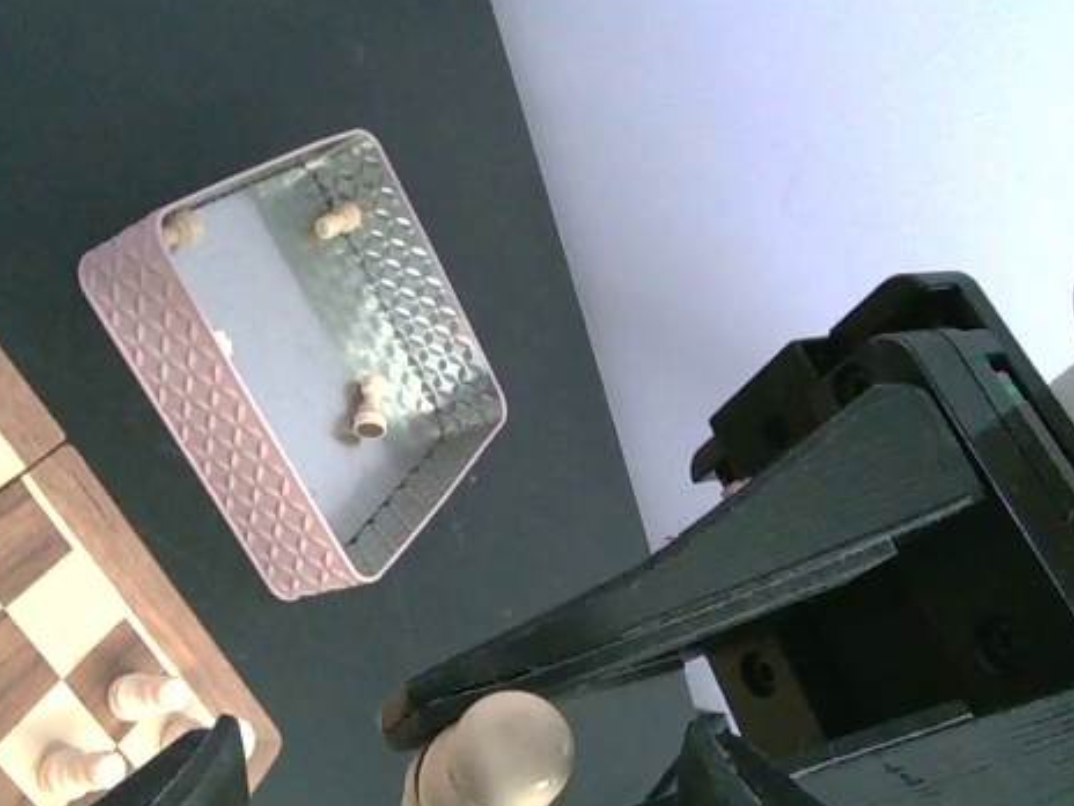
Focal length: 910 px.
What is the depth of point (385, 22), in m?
0.596
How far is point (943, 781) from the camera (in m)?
0.099
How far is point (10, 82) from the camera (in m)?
0.349
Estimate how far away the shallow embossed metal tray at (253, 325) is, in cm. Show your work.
Physical size: about 18.7 cm
Edge pixels: (216, 186), (401, 549)
Size in the image = sqrt((401 - 216)^2 + (549 - 186)^2) = 407 px
Depth = focal length * physical size / size in the image = 910 * 18.7 / 407 = 41.8 cm
